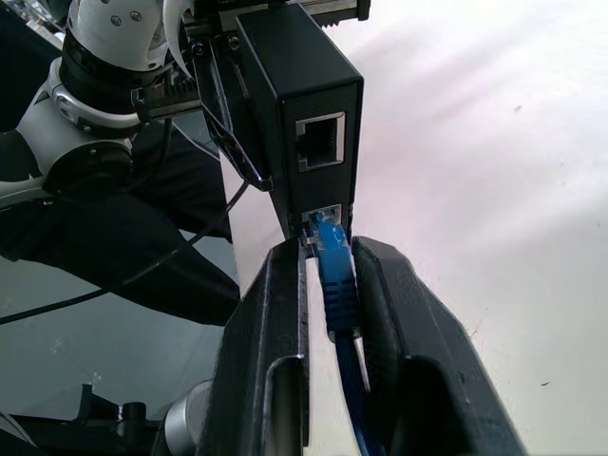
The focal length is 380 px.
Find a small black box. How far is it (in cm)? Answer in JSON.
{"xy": [305, 87], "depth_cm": 8.2}
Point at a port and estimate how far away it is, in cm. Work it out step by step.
Pixel: (319, 135)
Edges: (295, 147), (344, 137)
Size in pixels = sqrt((344 - 295)**2 + (147 - 137)**2) = 50 px
True size ~ 1.2 cm
Depth = focal length * true size / size in pixels = 380 * 1.2 / 50 = 9.1 cm
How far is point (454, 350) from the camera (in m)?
0.061
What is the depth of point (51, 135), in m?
0.239
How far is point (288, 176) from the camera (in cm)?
9.6
